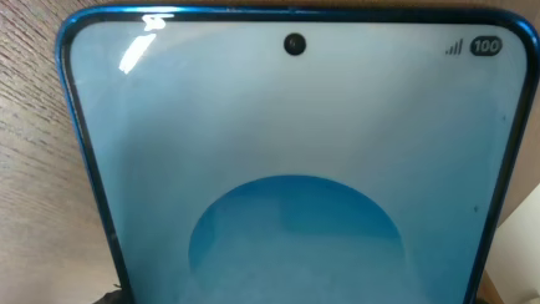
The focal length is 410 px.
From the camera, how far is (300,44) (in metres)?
0.064

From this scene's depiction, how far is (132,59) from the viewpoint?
68mm

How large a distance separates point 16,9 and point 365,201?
4.87 inches

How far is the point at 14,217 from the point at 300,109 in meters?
0.216

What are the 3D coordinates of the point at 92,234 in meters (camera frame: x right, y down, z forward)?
(-0.114, 0.054, 0.268)

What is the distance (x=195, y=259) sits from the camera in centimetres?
8.2

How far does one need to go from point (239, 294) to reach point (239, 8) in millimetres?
56

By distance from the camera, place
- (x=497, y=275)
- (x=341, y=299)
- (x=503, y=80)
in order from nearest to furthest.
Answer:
(x=503, y=80)
(x=341, y=299)
(x=497, y=275)

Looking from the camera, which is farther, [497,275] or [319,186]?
[497,275]

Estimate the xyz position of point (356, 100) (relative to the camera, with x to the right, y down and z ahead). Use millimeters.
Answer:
(14, -8, 66)

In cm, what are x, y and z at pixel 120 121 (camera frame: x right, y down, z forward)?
(-2.5, -0.5, 7.2)

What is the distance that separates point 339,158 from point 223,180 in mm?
21

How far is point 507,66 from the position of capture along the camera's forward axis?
61 mm

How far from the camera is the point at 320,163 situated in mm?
71

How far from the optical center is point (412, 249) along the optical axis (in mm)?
76

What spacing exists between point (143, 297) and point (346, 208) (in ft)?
0.158

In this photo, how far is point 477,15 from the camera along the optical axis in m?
0.059

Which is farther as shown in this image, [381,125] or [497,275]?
[497,275]

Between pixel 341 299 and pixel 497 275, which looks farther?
pixel 497 275

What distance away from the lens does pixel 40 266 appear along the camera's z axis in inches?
11.16

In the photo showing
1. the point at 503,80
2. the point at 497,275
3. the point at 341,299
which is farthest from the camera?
the point at 497,275

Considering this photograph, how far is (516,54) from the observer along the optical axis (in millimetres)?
60
